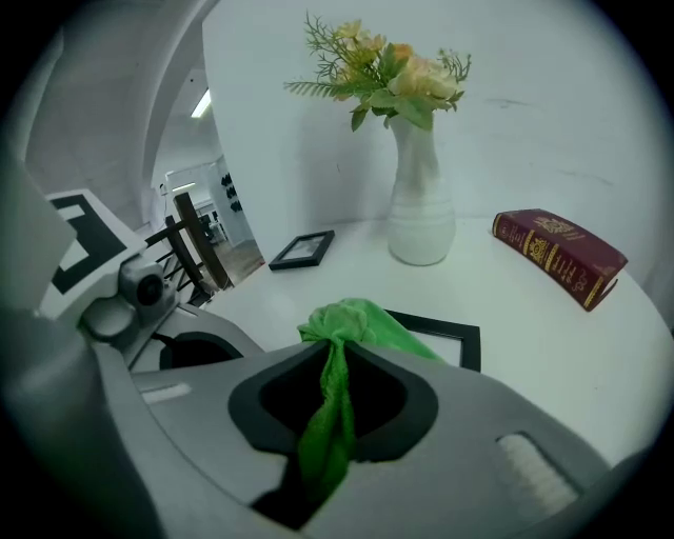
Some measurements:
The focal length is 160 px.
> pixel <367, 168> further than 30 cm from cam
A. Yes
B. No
A
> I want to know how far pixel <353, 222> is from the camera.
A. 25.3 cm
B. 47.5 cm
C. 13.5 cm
B
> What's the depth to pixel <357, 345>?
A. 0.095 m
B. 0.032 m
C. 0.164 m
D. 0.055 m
A
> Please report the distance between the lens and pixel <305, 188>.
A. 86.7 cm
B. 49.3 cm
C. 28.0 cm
B
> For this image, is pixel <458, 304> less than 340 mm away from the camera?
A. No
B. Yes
B
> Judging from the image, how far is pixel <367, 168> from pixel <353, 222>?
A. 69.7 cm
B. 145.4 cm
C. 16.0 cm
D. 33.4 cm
C
